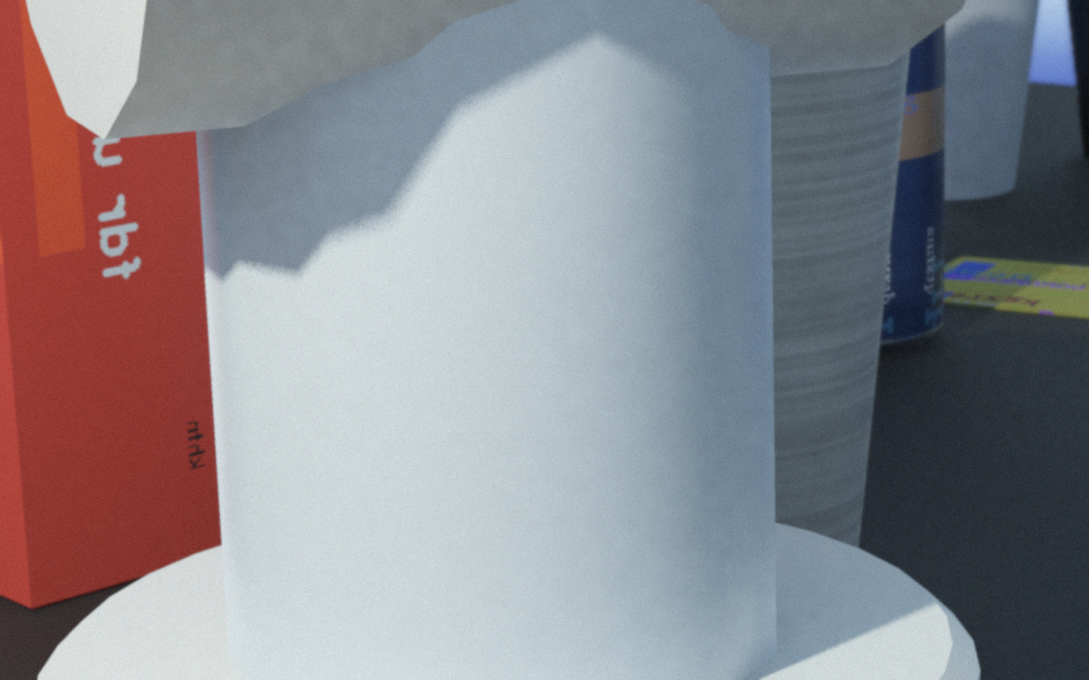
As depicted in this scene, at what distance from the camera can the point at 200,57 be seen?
0.341m

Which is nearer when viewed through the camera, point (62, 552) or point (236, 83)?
point (236, 83)

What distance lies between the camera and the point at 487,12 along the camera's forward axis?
350mm

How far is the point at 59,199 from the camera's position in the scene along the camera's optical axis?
522 mm

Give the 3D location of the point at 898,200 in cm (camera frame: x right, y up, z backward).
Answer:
(8.8, 3.5, -68.8)

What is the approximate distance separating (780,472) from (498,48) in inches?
7.39

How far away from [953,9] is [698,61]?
4.0cm

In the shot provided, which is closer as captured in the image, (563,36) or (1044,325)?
(563,36)

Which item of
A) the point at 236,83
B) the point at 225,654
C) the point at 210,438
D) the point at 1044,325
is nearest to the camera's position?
the point at 236,83

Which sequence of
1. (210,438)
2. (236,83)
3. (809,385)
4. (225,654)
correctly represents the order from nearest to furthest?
(236,83) < (225,654) < (809,385) < (210,438)

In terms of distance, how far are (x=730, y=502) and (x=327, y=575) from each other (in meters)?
0.056

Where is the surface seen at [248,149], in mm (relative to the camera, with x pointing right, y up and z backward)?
(-40, 26, -369)

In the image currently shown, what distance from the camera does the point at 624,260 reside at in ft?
1.189

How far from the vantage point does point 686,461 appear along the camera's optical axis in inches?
14.77

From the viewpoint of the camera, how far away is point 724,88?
0.369 meters

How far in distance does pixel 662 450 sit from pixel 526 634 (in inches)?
1.21

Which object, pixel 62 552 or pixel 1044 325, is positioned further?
pixel 1044 325

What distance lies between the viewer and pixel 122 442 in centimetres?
54.1

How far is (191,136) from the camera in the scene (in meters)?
0.540

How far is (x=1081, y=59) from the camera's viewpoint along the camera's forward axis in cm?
93.1

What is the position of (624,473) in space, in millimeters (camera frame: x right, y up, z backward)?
(11, -18, -369)

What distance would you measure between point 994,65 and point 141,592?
1.636 feet

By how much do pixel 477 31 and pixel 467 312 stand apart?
37mm
